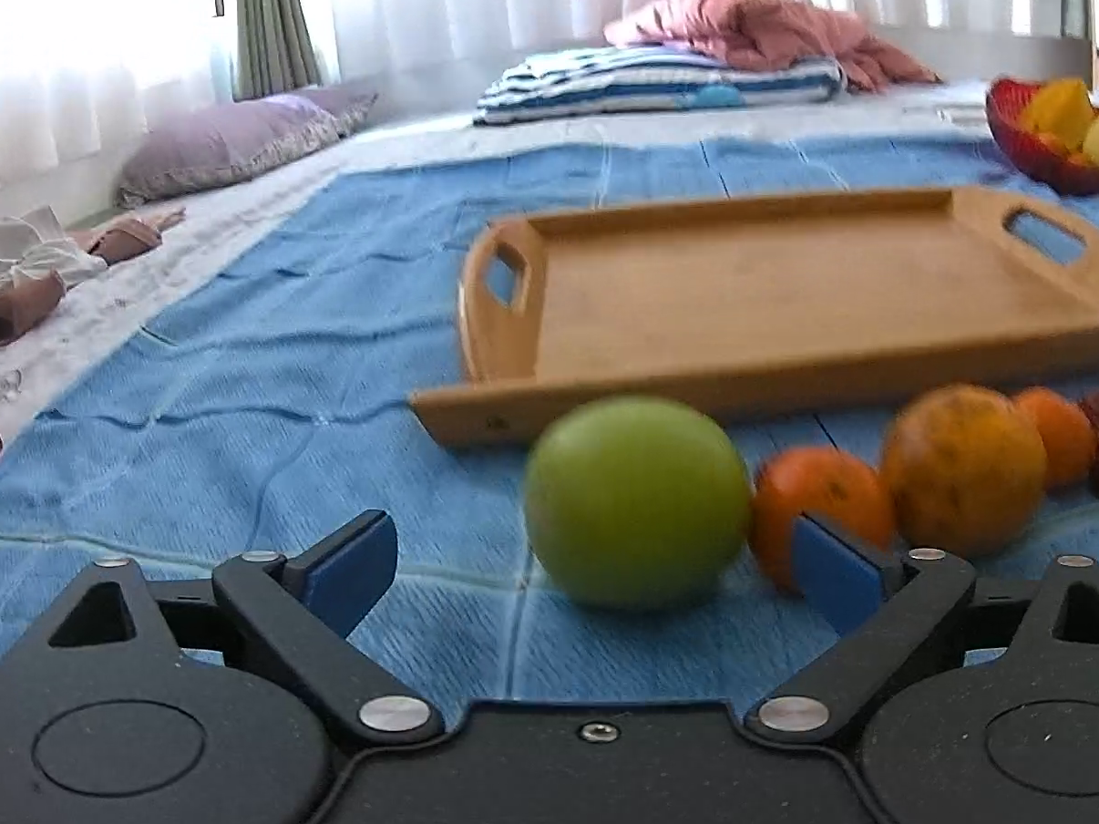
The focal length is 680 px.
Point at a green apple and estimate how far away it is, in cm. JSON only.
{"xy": [636, 503], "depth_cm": 16.1}
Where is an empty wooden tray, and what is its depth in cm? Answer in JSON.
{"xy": [785, 298], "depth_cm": 35.0}
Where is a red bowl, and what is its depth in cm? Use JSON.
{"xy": [1058, 161], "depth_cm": 52.7}
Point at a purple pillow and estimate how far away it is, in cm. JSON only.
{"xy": [229, 143], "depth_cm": 115.0}
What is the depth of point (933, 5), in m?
1.540
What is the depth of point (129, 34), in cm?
108.1
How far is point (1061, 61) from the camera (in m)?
1.559
